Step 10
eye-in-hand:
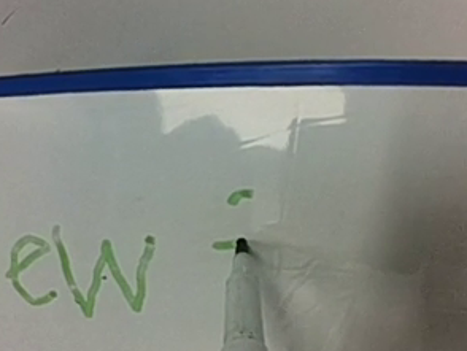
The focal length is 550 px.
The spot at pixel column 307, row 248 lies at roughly 14 centimetres from the camera.
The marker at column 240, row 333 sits 11 centimetres from the camera.
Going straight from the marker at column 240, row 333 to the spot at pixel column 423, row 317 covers 6 centimetres.
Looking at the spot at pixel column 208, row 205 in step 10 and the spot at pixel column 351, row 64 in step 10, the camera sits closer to the spot at pixel column 351, row 64 in step 10.
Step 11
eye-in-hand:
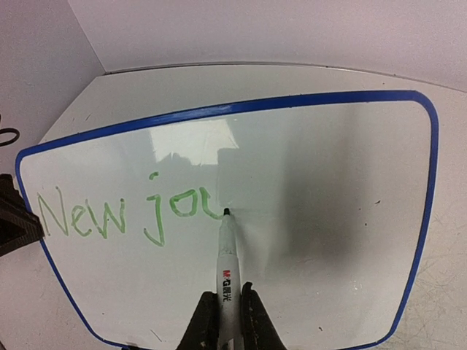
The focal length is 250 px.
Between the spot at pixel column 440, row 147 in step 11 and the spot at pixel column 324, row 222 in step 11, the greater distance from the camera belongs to the spot at pixel column 440, row 147 in step 11.
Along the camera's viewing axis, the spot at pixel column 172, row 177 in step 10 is 14 centimetres out.
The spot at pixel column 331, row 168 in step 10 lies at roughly 13 centimetres from the camera.
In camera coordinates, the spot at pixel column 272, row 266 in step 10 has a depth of 14 centimetres.
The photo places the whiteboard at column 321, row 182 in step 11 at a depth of 13 centimetres.
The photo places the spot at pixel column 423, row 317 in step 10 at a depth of 13 centimetres.
